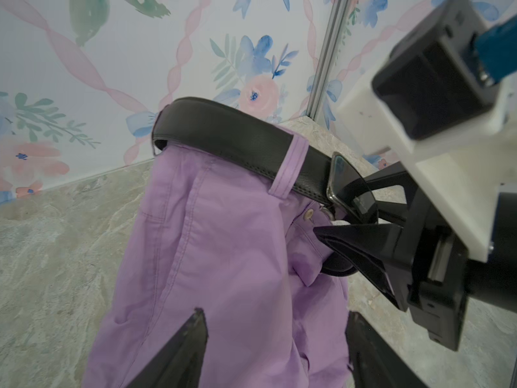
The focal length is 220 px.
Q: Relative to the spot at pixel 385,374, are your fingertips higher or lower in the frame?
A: higher
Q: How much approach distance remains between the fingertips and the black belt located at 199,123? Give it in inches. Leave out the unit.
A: 3.6
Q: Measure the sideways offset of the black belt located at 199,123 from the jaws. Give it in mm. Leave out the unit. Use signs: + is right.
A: -53
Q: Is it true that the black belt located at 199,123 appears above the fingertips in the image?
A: yes
